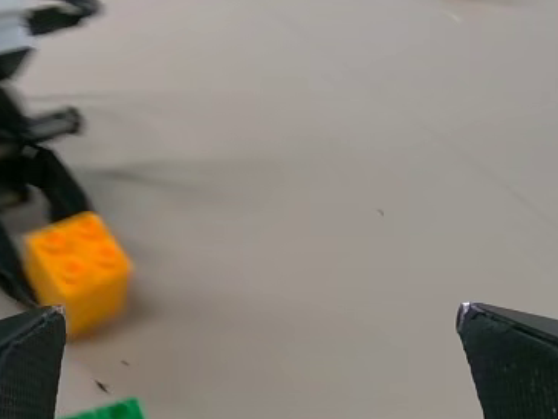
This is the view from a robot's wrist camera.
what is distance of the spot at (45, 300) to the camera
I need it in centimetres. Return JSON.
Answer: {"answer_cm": 24}
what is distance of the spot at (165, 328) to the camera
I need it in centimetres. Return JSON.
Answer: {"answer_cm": 25}
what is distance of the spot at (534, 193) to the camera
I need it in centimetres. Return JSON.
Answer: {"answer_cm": 37}
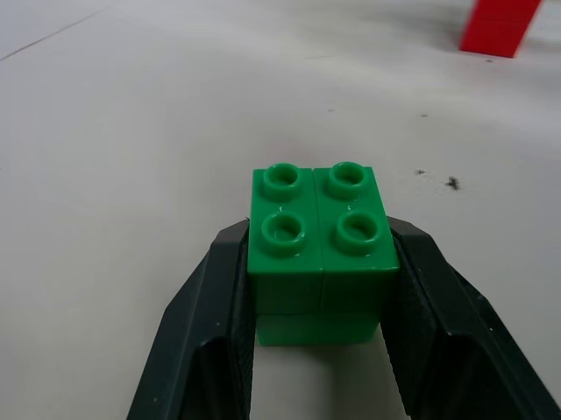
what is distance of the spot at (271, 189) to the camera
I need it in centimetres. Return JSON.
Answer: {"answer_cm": 8}
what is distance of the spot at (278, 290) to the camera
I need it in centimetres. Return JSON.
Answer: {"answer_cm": 7}
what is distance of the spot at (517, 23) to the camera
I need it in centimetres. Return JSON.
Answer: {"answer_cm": 19}
